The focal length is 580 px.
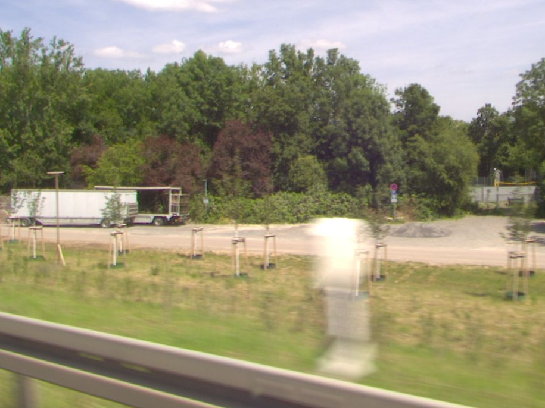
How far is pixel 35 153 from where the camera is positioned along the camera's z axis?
222ft

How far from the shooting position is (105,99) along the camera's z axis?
259 ft

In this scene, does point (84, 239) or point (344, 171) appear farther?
point (344, 171)

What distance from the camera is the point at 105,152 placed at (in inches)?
2422

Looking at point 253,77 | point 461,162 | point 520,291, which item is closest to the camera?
point 520,291

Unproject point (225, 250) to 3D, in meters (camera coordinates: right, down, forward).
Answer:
(-3.00, 2.90, 39.37)

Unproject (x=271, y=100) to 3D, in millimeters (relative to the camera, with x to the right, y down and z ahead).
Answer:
(56, -10382, 60689)

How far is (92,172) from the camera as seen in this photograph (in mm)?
65969

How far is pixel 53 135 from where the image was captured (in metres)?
69.2

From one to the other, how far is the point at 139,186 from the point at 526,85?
4090 centimetres

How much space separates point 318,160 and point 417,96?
14.8 meters

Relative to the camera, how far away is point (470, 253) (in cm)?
3558

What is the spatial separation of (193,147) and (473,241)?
32.7 meters

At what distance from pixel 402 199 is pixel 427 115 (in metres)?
10.6

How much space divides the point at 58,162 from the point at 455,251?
49.6 metres

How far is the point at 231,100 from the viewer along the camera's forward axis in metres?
67.1

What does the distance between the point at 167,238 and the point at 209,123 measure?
976 inches

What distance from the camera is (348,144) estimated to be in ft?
193

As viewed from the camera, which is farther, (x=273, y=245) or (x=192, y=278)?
(x=273, y=245)

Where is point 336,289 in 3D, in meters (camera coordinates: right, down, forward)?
(2.68, 3.39, 24.09)

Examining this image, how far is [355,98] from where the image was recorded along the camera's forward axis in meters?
59.7

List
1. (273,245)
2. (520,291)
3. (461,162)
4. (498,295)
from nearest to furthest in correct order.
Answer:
(498,295)
(520,291)
(273,245)
(461,162)

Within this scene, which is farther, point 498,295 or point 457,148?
point 457,148
